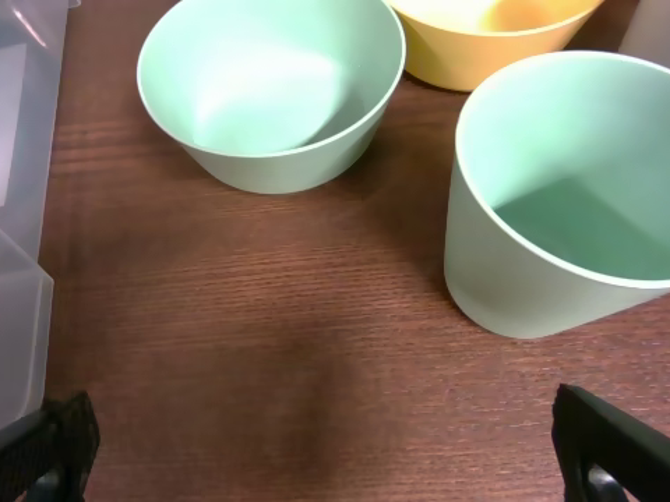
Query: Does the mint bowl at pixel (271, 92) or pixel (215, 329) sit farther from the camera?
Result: The mint bowl at pixel (271, 92)
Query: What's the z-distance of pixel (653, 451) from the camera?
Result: 7.0 centimetres
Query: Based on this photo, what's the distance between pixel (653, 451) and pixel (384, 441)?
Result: 11.3 centimetres
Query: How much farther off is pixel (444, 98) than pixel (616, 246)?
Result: 7.3 centimetres
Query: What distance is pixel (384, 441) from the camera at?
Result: 17.0 centimetres
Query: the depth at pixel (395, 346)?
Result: 18.6 centimetres
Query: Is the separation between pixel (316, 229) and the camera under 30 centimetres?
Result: Yes
